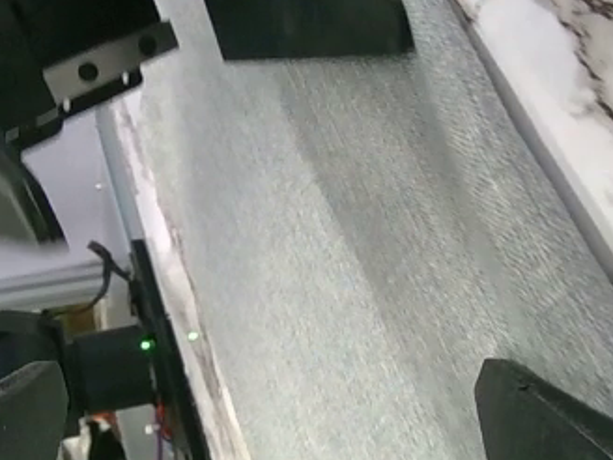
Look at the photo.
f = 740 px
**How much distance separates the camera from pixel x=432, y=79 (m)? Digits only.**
0.155

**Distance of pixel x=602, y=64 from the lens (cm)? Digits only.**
11.4

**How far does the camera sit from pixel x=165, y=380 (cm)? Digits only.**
52.7

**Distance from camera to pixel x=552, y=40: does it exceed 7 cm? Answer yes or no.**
yes

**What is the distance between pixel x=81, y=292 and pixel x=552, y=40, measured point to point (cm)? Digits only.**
78.6

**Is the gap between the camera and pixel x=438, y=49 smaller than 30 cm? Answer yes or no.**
yes

